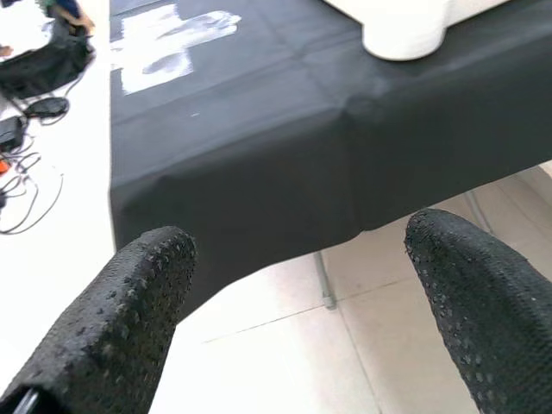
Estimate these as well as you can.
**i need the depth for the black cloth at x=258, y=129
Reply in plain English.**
That's 0.229 metres.

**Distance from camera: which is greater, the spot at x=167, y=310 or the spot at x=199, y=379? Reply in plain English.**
The spot at x=199, y=379 is farther.

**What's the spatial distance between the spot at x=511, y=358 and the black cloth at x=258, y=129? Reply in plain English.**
0.193 metres or so.

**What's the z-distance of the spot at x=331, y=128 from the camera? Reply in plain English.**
The camera is 0.225 metres from the spot at x=331, y=128.

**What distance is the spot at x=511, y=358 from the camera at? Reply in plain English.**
About 0.061 metres from the camera.

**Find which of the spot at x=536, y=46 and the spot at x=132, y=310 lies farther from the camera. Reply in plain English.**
The spot at x=536, y=46 is further away.

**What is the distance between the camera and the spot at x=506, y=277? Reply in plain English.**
Roughly 0.065 metres from the viewpoint.

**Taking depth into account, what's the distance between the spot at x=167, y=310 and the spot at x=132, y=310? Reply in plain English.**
Close to 0.016 metres.

